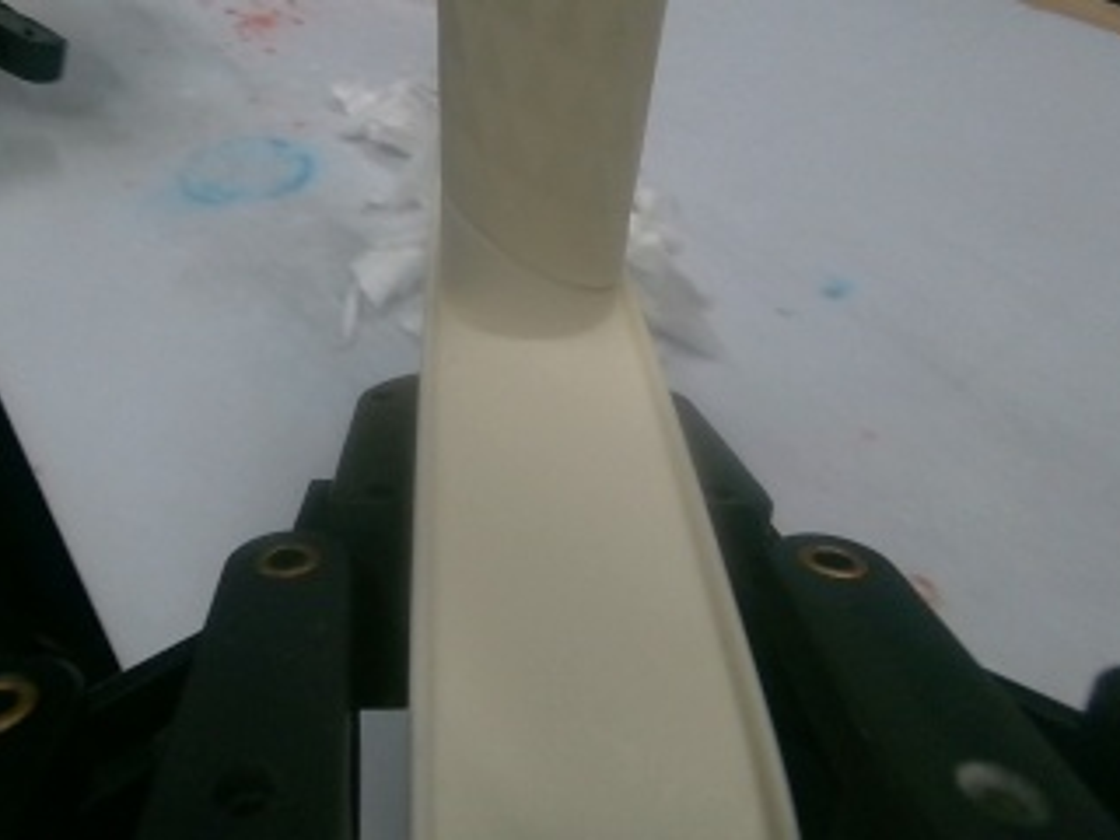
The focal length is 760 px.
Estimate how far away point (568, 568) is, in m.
0.08
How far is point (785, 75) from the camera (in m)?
0.33
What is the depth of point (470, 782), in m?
0.06
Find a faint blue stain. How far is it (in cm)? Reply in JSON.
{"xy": [243, 169], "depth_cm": 28.2}
